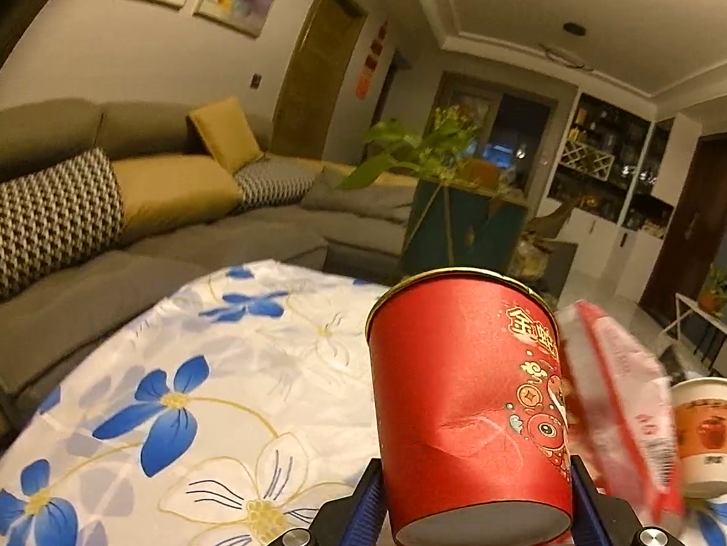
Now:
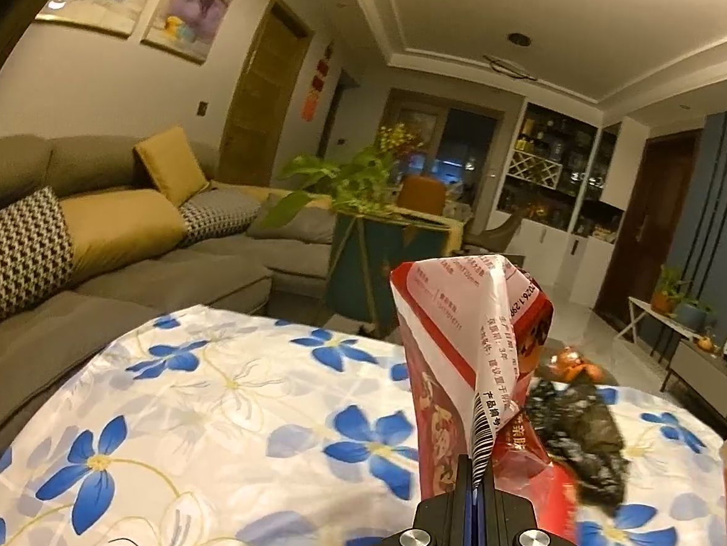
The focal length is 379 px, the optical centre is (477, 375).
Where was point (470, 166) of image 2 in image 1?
[520, 153]
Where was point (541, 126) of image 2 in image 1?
[594, 117]
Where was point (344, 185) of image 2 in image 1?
[426, 154]
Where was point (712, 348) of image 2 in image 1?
out of view
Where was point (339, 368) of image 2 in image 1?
hidden
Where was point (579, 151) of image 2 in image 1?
[631, 144]
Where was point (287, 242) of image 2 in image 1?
[342, 215]
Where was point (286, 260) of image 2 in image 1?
[341, 232]
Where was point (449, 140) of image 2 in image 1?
[500, 126]
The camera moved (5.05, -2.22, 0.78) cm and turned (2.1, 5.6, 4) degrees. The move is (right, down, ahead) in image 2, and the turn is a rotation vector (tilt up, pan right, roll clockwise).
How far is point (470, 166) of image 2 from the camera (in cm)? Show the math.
Same point in image 1: (520, 153)
Lens distortion: too large to triangulate
Depth: about 420.7 cm
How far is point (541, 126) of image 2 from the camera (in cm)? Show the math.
Same point in image 1: (594, 117)
Lens distortion: too large to triangulate
Depth: about 394.8 cm
